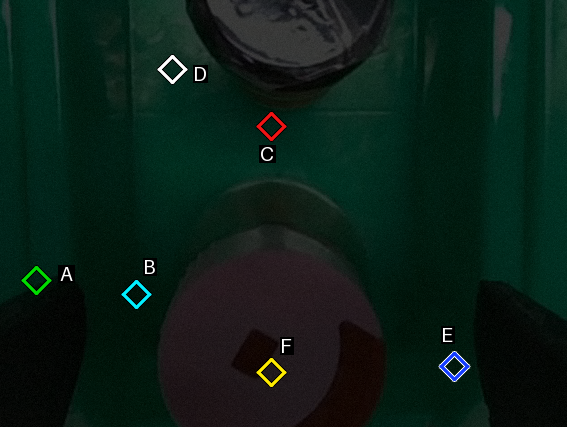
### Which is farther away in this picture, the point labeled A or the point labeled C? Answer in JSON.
{"estimate": "point labeled C"}

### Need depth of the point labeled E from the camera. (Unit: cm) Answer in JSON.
{"estimate_cm": 20.0}

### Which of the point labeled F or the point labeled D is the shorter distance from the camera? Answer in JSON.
{"estimate": "point labeled F"}

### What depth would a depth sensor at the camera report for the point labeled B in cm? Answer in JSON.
{"estimate_cm": 24.5}

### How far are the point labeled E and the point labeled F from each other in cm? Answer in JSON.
{"estimate_cm": 7.9}

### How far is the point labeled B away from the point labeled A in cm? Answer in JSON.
{"estimate_cm": 7.5}

